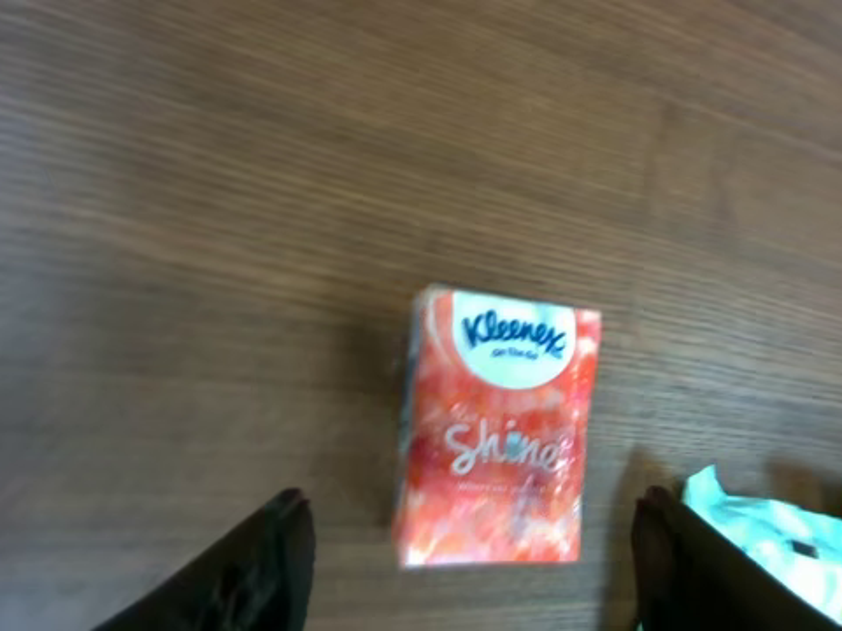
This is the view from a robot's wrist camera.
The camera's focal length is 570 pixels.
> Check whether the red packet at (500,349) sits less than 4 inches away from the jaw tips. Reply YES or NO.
YES
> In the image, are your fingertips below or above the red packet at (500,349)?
below
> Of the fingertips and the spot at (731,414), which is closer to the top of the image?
the spot at (731,414)
